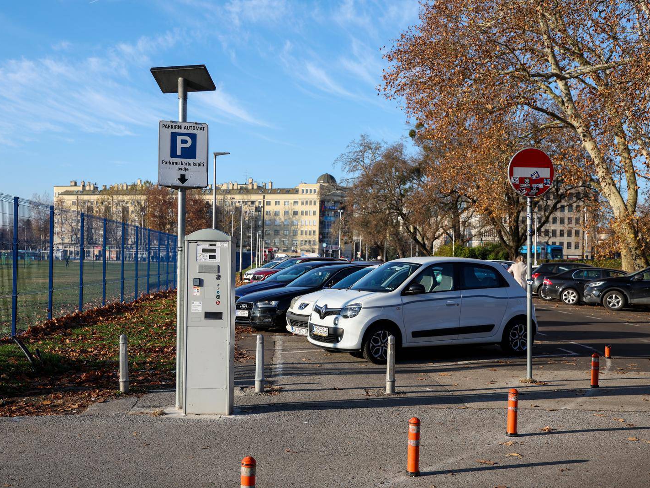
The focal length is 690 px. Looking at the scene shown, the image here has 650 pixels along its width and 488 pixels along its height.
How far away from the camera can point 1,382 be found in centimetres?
848

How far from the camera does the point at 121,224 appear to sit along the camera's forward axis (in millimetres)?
21037

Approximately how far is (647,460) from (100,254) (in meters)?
15.8

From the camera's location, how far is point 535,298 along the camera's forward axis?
31.9 m

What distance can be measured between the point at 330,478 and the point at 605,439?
307 cm

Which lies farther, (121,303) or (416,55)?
(416,55)

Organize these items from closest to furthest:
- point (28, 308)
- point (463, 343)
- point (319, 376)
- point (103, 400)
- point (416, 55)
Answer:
point (103, 400)
point (319, 376)
point (463, 343)
point (28, 308)
point (416, 55)

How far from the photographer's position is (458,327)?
1158 centimetres

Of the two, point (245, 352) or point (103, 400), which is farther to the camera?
point (245, 352)

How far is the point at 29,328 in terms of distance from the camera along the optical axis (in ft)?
42.8

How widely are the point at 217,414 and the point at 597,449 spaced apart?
381cm

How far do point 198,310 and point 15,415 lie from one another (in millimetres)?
2228

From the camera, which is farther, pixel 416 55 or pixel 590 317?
pixel 416 55

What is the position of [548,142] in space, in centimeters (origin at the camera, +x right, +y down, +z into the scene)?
(1251, -569, 3860)

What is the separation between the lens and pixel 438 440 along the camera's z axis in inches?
265

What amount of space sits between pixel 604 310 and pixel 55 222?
740 inches

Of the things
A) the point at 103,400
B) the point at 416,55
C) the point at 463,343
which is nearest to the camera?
the point at 103,400

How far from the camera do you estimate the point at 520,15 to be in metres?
25.9

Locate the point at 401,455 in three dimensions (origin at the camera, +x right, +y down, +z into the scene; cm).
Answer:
(69, 190, 619)

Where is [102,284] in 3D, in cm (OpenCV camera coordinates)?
(-606, 109, 1854)

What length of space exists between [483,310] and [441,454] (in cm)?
594

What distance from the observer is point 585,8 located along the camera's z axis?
82.9 ft

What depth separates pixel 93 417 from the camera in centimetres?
720
